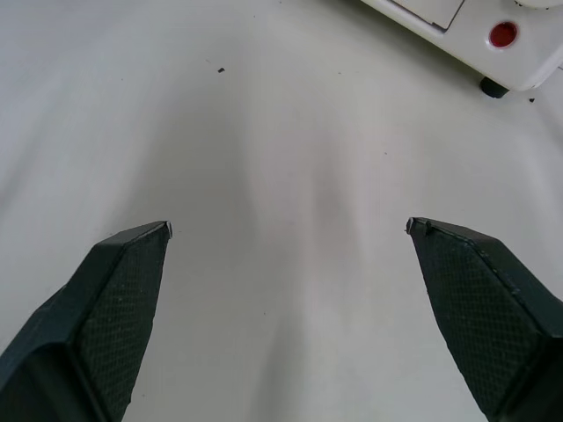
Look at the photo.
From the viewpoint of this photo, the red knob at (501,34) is 18.2 centimetres away.
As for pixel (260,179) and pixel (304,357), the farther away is pixel (260,179).
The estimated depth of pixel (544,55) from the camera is 17.4 centimetres.
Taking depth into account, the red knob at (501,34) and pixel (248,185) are 15.7 centimetres apart.
